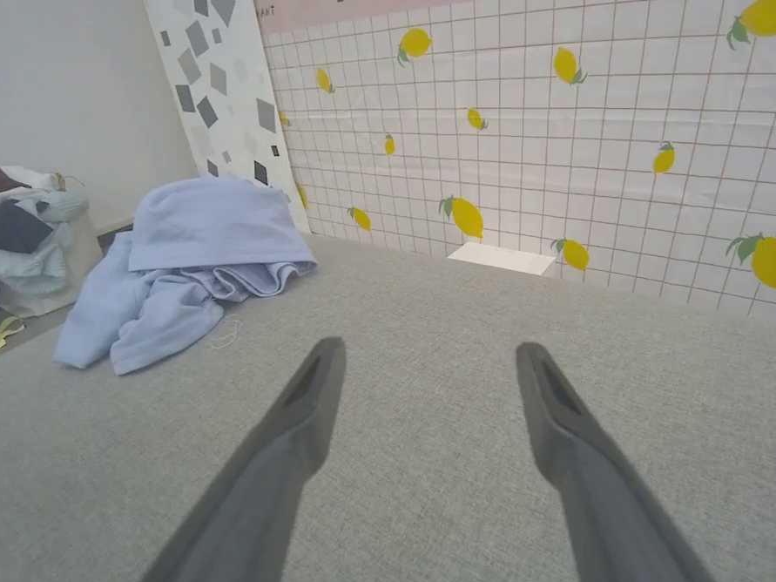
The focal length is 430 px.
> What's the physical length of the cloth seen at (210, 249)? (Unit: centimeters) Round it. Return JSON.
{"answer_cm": 23}
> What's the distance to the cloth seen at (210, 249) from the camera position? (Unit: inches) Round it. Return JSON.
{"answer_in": 15}
